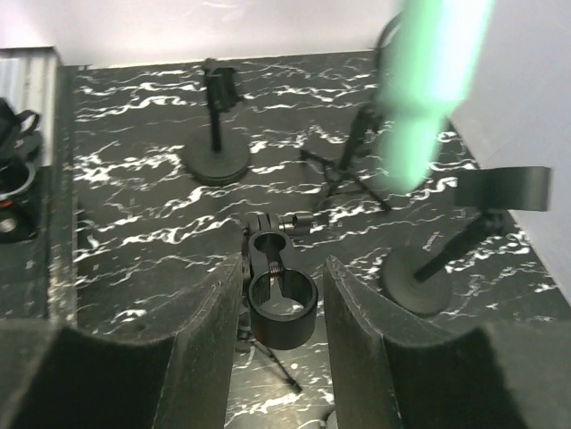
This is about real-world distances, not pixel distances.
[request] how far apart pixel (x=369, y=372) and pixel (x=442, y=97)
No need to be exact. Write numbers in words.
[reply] eleven centimetres
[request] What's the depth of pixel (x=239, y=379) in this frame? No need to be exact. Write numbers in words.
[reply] forty-three centimetres
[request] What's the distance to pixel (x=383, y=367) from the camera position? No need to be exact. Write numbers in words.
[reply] seven centimetres
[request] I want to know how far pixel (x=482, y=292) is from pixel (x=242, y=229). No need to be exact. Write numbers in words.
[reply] thirty-eight centimetres
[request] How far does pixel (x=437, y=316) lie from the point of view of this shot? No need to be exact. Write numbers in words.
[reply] fifty centimetres
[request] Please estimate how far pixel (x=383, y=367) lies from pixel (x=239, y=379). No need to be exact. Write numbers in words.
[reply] forty-one centimetres
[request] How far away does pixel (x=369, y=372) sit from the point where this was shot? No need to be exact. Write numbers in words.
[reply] eight centimetres
